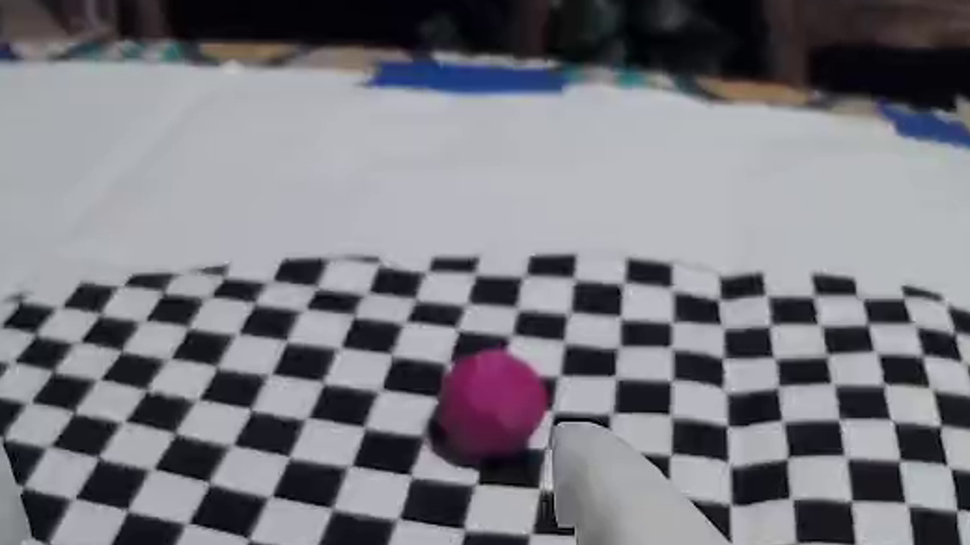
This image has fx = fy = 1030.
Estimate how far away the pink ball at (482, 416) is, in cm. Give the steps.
True size ≈ 3.4 cm
Edge pixels: (461, 452), (517, 360)
Size in the image = √((517 − 461)² + (452 − 360)²) = 108 px
Distance from the camera = focal length × true size / size in the image = 1030 × 3.4 / 108 = 32.4 cm
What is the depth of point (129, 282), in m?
0.410
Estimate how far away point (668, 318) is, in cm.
39.2
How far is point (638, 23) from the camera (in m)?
1.022
